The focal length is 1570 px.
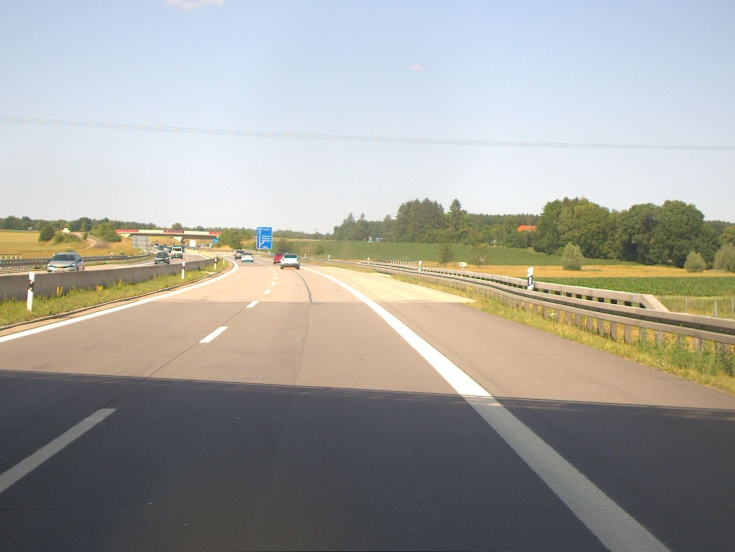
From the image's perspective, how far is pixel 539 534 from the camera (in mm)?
8733

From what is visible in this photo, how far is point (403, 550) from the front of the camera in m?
8.15

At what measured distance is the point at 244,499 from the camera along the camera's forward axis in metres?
9.88

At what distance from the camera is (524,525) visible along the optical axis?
355 inches

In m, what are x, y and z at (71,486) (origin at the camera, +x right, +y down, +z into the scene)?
(-1.94, 1.38, 10.34)

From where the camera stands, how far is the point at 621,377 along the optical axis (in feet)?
64.5

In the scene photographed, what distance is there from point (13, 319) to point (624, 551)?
26933mm

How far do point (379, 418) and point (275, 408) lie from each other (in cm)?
136

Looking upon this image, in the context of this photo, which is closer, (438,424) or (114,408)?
(438,424)

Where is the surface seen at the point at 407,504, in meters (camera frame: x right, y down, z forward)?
(0.25, 1.40, 9.71)

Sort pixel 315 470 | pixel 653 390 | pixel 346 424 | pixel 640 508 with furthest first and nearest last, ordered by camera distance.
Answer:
1. pixel 653 390
2. pixel 346 424
3. pixel 315 470
4. pixel 640 508

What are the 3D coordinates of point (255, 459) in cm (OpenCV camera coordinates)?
(-83, 136, 1176)

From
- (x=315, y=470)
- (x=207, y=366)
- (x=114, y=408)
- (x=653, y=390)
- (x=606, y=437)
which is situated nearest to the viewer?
(x=315, y=470)

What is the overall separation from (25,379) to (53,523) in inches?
404

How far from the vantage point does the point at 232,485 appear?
34.2 ft

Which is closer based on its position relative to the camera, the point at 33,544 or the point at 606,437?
the point at 33,544

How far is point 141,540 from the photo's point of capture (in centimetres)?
842

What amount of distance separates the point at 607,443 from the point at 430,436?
1.50m

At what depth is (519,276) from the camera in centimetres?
4859

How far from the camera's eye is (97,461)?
38.1 feet

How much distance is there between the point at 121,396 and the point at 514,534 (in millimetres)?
8858

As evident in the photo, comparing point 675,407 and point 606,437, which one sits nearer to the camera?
point 606,437

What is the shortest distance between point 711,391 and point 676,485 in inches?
299
